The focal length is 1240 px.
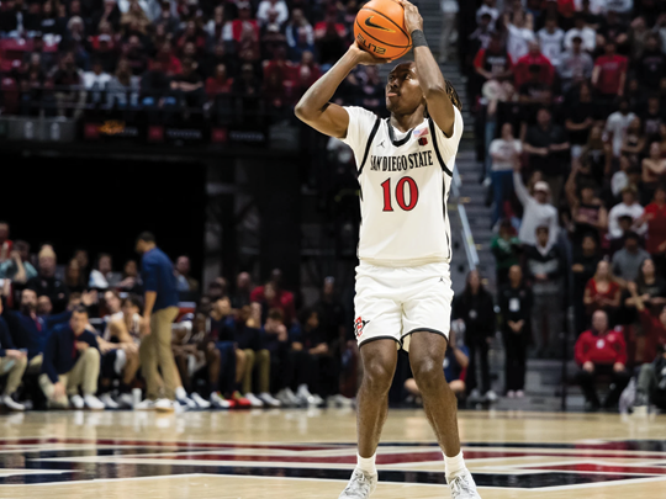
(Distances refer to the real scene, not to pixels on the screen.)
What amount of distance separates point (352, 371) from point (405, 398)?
0.88m

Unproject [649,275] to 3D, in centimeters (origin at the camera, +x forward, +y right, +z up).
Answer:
(1715, 440, -36)

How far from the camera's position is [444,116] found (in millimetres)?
5208

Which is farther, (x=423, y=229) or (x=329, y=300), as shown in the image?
(x=329, y=300)

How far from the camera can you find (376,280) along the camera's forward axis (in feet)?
17.6

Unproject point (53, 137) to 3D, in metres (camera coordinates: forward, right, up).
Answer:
(20.03, -4.50, 1.81)

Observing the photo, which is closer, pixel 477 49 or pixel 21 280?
pixel 21 280

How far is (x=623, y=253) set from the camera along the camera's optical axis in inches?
701

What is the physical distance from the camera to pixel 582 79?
20.8 meters

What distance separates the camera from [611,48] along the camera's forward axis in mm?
21452

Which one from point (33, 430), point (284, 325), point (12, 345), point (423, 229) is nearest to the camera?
point (423, 229)

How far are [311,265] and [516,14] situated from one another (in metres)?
5.81

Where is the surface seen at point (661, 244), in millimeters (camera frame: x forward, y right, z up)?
(18124, 4836, 73)

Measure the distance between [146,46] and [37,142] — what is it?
2.92 m

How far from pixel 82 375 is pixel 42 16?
8.49 m

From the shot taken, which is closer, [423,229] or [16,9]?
[423,229]

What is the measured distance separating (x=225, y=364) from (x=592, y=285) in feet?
17.0

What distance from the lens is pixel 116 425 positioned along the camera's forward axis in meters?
11.7

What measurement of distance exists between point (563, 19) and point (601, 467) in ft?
54.9

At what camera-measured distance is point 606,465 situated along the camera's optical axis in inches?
292

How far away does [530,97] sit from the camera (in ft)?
67.6

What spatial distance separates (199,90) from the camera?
20.7 meters

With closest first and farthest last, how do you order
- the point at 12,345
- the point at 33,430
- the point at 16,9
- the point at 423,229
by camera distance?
the point at 423,229, the point at 33,430, the point at 12,345, the point at 16,9
